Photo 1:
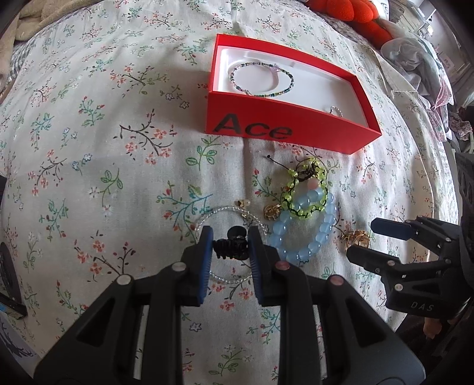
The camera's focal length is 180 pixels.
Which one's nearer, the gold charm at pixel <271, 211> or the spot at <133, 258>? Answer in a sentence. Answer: The spot at <133, 258> is nearer.
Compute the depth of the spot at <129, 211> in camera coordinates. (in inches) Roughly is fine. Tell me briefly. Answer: Depth: 5 in.
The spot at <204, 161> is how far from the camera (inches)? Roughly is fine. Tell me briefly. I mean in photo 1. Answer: 6 in or so.
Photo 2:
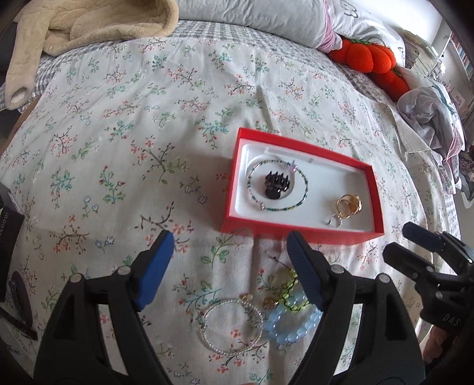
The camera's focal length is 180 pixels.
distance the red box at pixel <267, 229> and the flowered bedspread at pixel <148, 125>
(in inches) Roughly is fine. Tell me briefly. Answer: Best guess: 8 in.
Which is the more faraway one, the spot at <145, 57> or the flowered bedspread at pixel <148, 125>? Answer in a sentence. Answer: It would be the spot at <145, 57>.
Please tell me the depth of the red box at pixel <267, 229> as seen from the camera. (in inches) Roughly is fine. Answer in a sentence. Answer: It's 6 in away.
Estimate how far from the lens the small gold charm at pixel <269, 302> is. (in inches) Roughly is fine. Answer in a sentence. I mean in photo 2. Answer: I'd estimate 6 in.
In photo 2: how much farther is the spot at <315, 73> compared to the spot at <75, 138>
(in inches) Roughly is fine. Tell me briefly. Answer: Just about 6 in.
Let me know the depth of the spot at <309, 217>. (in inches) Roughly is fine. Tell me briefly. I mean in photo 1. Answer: 6 in from the camera.
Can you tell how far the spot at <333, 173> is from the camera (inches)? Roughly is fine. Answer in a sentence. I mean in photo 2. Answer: Its depth is about 7 in.
